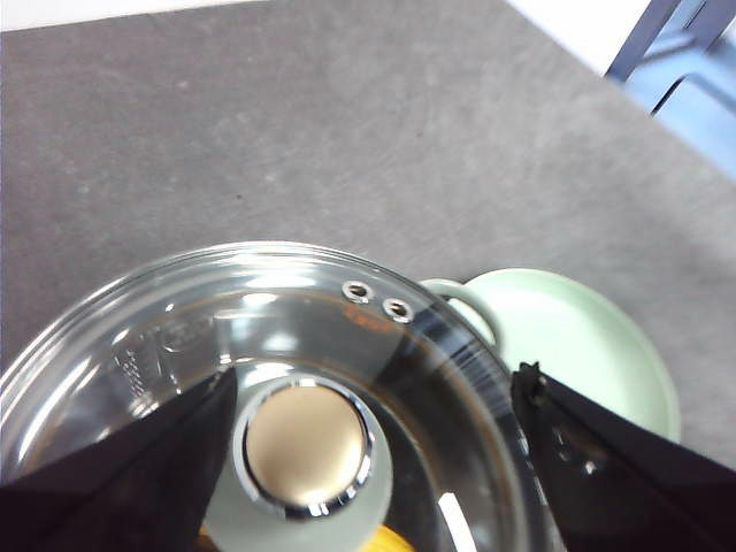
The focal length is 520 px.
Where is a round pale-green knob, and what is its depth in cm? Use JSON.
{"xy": [305, 446], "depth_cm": 17.1}
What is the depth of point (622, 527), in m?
0.087
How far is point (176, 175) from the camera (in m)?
0.473
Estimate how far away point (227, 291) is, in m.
0.275
